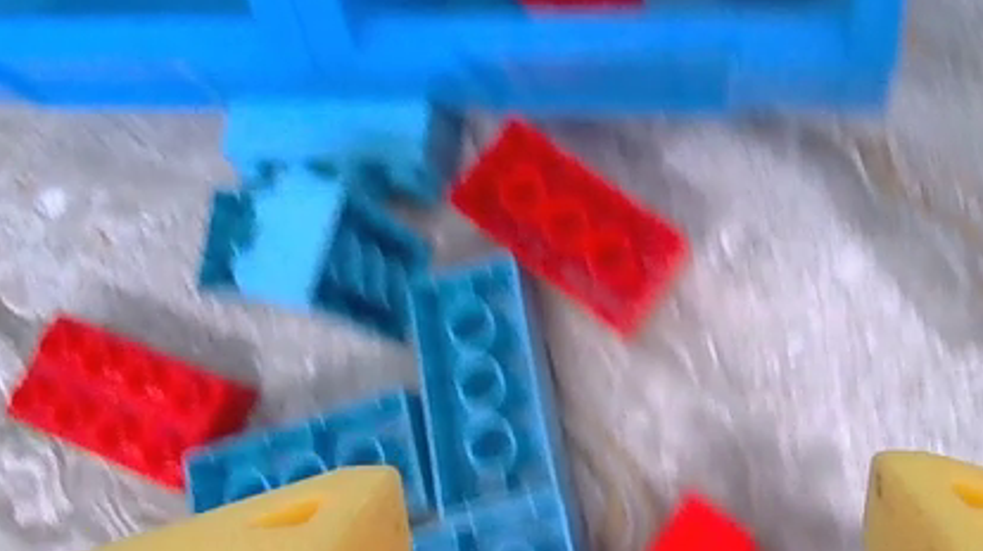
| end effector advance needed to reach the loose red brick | 6.2 inches |
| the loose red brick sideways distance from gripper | 0.6 inches left |
